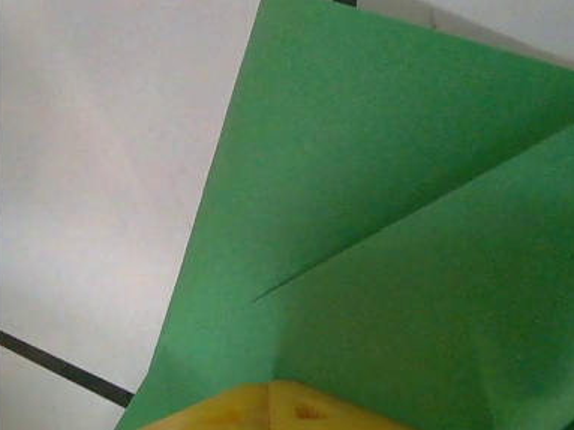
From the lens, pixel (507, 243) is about 0.07 meters away.
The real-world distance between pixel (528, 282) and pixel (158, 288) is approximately 0.07 meters.
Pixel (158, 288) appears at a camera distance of 0.11 meters.
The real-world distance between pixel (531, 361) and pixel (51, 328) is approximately 0.10 meters.
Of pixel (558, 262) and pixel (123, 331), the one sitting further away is pixel (123, 331).
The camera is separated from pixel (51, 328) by 0.13 meters.
